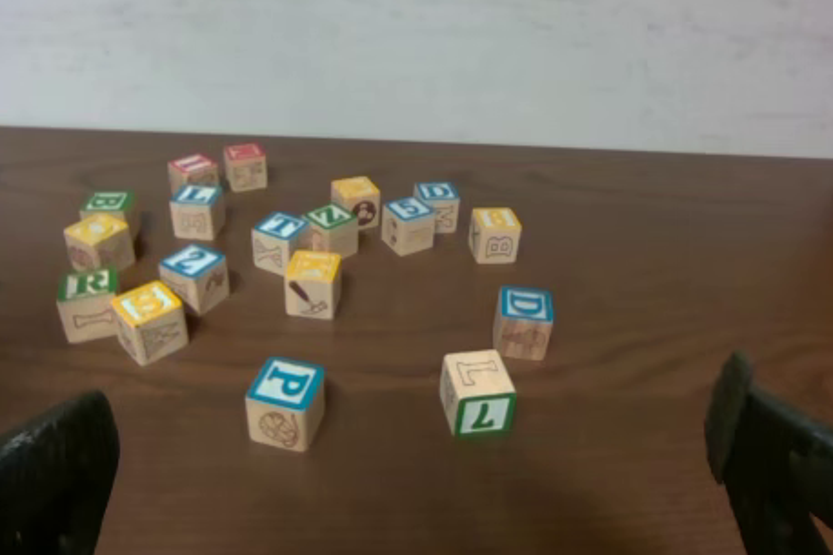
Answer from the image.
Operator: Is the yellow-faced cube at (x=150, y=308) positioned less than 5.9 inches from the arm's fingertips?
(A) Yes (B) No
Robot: (B)
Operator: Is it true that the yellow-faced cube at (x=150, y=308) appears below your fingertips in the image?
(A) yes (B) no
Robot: (B)
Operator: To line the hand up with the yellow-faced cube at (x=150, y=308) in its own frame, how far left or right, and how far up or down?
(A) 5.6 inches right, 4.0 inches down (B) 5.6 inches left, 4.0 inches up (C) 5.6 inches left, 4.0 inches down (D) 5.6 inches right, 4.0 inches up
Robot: (C)
